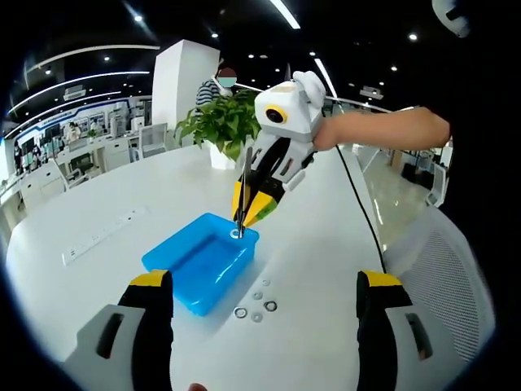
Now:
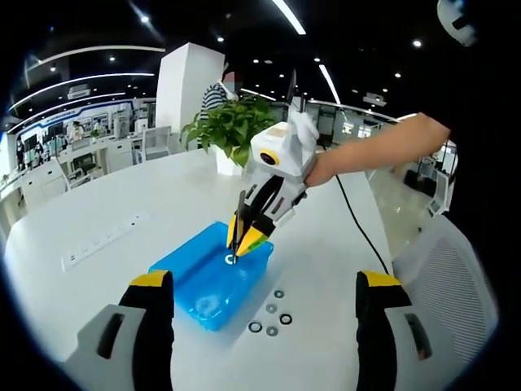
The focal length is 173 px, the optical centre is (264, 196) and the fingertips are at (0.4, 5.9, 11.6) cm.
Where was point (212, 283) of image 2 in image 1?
[202, 270]
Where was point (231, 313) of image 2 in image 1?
[218, 298]
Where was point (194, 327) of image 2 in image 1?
[184, 312]
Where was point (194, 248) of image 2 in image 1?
[186, 238]
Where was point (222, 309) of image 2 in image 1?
[209, 295]
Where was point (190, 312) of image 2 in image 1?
[180, 298]
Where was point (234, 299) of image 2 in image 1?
[221, 285]
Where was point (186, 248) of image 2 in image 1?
[179, 238]
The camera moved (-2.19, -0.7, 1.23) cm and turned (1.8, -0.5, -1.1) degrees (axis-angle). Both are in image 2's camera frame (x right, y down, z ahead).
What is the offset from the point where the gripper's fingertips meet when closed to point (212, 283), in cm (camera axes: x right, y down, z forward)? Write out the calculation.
In image 1: (202, 270)
Lens distortion: too large to triangulate
Depth ≈ 24.2 cm
Right of the camera ≈ -8.2 cm
Down from the camera ≈ 13.9 cm
From the fingertips = (right, down, depth) - fingertips = (-8.2, 13.9, 24.2) - (0.4, 5.9, 11.6) = (-8.6, 8.0, 12.6) cm
Between the fingers? no
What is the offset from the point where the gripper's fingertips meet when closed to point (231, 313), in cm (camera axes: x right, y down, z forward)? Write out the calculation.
In image 1: (218, 298)
Lens distortion: too large to triangulate
Depth ≈ 19.3 cm
Right of the camera ≈ -4.5 cm
Down from the camera ≈ 15.9 cm
From the fingertips = (right, down, depth) - fingertips = (-4.5, 15.9, 19.3) - (0.4, 5.9, 11.6) = (-4.9, 10.0, 7.7) cm
Between the fingers? no
